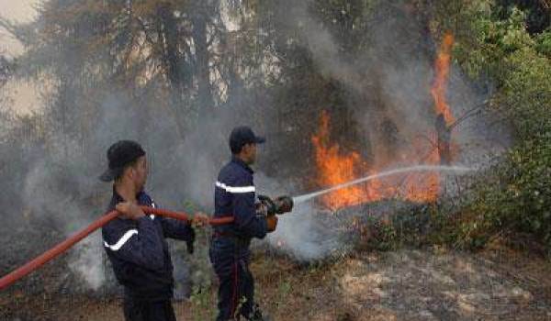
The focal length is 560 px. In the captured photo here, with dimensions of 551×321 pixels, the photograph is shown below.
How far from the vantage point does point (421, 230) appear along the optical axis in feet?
30.0

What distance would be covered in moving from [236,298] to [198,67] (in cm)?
1078

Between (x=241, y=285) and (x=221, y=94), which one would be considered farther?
(x=221, y=94)

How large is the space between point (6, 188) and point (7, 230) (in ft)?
6.82

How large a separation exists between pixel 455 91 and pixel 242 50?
5356 millimetres

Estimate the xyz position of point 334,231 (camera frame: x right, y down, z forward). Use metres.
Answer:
(1.03, 1.23, 9.64)

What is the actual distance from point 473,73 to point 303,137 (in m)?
4.34

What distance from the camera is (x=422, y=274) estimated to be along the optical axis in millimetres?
7672

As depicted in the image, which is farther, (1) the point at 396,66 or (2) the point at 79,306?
(1) the point at 396,66

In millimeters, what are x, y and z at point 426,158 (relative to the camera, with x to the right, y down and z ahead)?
(3213, -49, 11820)

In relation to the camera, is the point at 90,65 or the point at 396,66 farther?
the point at 90,65

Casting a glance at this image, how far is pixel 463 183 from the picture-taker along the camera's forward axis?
10031 millimetres

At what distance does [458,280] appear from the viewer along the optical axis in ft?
24.4

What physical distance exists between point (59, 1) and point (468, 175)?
1171cm

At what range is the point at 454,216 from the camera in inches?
358

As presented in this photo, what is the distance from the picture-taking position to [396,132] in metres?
13.0

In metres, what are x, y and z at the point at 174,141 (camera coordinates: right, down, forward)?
(-2.85, -0.53, 15.62)

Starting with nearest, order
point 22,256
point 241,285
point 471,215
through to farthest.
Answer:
point 241,285, point 471,215, point 22,256

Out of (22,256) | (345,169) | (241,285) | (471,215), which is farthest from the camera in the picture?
(345,169)

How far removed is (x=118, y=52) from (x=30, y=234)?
562 cm

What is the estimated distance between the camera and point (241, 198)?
5.01 m

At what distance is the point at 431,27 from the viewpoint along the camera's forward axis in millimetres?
10750

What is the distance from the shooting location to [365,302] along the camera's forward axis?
716 cm
